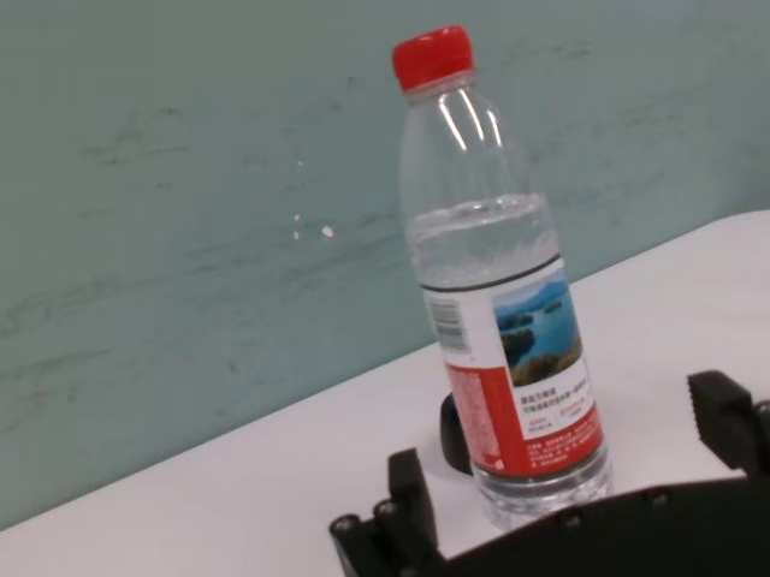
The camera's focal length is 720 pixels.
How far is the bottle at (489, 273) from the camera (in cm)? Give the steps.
True size: about 5.9 cm
Endpoints: (424, 293), (558, 254)
Size in pixels = sqrt((558 - 424)^2 + (293 - 254)^2) = 140 px
Distance from the camera = focal length * true size / size in pixels = 720 * 5.9 / 140 = 30.3 cm
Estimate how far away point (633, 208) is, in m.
0.725
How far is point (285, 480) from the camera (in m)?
0.457
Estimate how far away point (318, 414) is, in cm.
55.0
